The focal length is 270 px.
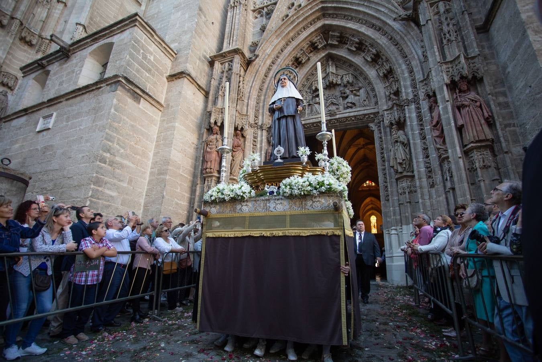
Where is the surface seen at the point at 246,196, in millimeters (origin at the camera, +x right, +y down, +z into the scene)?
(-323, 207, 3527)

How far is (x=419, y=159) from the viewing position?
823 centimetres

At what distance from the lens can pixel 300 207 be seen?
329 cm

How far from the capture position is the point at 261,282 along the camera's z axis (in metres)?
3.14

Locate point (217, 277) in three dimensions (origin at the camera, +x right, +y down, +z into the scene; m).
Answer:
(-0.66, 1.20, 3.36)

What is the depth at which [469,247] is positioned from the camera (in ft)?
10.1

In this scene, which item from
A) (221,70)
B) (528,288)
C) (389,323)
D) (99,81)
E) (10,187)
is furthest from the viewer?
(221,70)

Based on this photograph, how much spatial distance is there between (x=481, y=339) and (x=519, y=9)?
25.2ft

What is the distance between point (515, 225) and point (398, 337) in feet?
6.89

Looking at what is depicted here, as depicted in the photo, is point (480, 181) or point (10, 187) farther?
point (480, 181)

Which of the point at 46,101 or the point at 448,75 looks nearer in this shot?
the point at 448,75

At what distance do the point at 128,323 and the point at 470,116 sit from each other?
8756 millimetres

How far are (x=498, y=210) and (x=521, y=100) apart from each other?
5010 mm

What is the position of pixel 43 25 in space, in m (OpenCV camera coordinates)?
(-11.81, -8.05, 13.99)

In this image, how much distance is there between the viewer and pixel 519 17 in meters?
6.58

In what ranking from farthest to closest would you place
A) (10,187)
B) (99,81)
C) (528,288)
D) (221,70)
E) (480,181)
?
(221,70), (99,81), (480,181), (10,187), (528,288)

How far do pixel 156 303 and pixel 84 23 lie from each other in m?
14.4

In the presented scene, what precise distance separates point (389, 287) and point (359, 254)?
2.01 m

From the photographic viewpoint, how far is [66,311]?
329 cm

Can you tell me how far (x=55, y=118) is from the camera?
9047mm

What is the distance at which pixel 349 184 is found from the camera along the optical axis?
21219 mm

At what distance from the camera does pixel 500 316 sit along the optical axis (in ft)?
7.91
